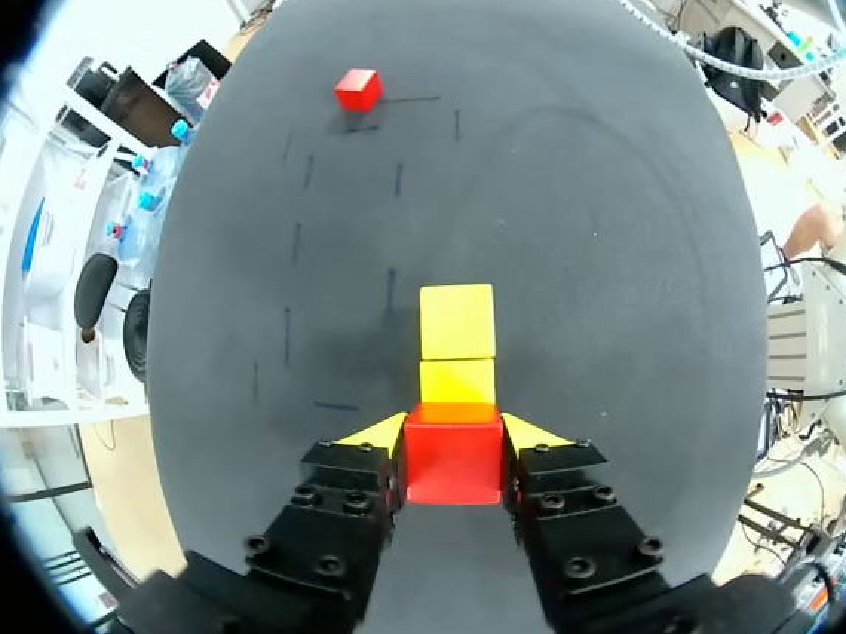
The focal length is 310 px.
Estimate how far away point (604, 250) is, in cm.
22.1
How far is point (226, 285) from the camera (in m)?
0.228
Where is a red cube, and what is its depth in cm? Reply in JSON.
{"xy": [359, 88], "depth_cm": 21.8}
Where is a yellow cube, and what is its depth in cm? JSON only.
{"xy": [456, 311], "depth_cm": 12.9}
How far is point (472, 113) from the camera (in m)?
0.243
